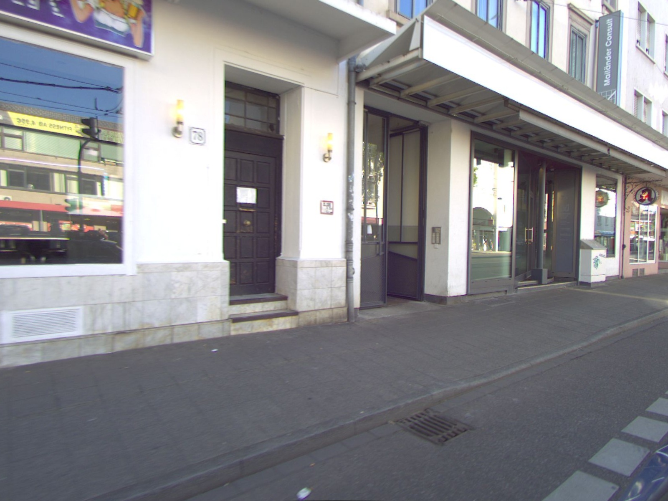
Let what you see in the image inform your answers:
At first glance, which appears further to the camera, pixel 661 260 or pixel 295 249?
pixel 661 260

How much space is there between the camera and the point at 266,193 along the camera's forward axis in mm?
6272

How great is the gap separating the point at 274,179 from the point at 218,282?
74.2 inches

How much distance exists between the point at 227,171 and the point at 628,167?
13.9 meters

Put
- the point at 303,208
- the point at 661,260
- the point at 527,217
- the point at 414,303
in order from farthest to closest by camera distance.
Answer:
the point at 661,260 → the point at 527,217 → the point at 414,303 → the point at 303,208

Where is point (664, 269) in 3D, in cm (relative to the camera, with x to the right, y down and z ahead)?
(1374, 75, 1717)

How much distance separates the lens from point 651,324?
782 cm

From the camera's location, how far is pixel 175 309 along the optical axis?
16.2 feet

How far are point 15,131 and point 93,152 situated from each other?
5.73m

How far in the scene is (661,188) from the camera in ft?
54.6

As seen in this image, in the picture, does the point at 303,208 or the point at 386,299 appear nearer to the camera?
the point at 303,208

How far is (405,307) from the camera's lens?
25.2 ft

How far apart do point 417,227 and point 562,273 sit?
20.5 ft

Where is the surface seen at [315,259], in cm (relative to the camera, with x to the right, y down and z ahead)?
(-28, 13, 613)

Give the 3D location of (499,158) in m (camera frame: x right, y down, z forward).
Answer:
(4.65, -2.51, 11.60)

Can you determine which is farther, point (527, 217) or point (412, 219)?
point (527, 217)

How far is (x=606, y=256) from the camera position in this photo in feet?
41.0

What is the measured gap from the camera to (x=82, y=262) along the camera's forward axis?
14.3 ft

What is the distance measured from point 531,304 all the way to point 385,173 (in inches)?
154

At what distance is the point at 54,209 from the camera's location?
420cm

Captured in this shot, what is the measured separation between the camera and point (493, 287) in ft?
30.2

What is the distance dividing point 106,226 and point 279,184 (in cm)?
255

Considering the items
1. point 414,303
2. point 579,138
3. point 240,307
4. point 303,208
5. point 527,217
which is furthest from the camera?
point 527,217
